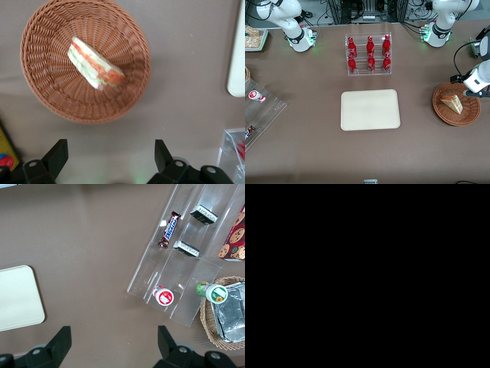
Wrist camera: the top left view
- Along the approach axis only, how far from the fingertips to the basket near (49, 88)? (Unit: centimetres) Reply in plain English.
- To be level with the basket near (49, 88), the gripper must still advance 23.1 centimetres.
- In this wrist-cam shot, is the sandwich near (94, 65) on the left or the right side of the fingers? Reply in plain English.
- The lateral correction needed for the sandwich near (94, 65) is to the left.
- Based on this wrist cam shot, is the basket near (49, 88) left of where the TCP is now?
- Yes
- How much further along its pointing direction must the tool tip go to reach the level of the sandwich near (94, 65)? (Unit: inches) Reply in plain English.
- Moving straight along its axis, the tool tip reaches the level of the sandwich near (94, 65) after 5.8 inches.
